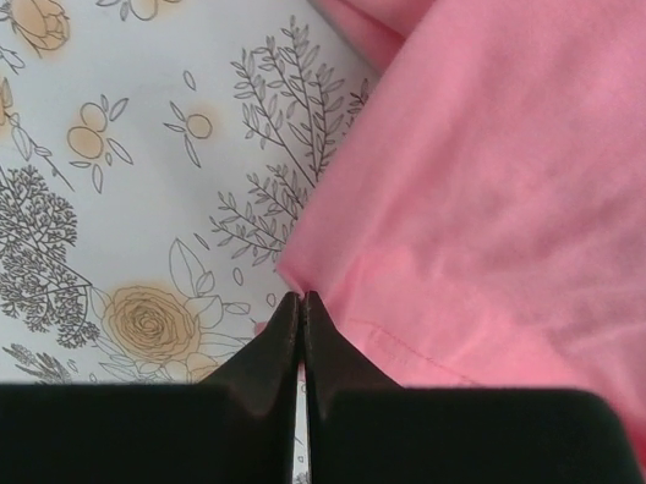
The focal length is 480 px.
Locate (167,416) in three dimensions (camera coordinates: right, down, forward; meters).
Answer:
(-0.011, 0.012, 0.032)

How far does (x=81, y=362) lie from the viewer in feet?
0.690

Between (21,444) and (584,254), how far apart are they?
0.153m

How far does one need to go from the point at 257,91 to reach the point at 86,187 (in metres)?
0.074

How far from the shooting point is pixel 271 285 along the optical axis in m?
0.181

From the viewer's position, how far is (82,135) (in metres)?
0.161

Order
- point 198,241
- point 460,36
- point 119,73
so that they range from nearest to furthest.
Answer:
1. point 460,36
2. point 119,73
3. point 198,241

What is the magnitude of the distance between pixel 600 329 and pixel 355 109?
108 mm

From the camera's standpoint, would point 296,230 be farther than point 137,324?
No

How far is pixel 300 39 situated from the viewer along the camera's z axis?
0.140 meters

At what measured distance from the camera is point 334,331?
0.357 feet

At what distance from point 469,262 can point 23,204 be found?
0.532 feet

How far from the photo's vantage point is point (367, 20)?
133mm

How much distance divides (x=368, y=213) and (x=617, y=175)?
69mm

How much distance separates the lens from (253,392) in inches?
2.90

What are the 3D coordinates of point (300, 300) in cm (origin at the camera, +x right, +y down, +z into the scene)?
(-0.6, 1.6, 13.6)

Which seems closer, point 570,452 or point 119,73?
point 570,452

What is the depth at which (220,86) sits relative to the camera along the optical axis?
14.8 centimetres

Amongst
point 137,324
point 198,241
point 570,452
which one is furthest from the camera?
point 137,324

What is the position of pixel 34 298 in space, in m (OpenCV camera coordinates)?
(-0.121, 0.024, 0.196)

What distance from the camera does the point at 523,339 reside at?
168 mm

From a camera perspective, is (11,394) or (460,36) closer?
(11,394)

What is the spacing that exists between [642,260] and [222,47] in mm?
141
